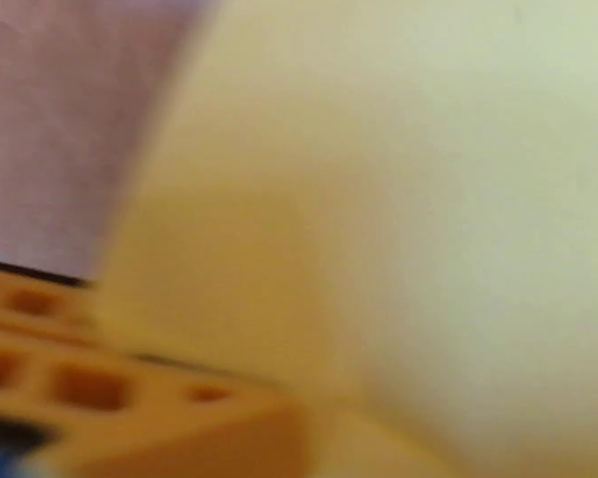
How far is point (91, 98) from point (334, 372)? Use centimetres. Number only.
7.9
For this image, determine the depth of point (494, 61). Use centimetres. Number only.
7.0
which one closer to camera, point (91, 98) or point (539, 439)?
point (539, 439)
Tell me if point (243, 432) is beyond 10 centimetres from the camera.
no
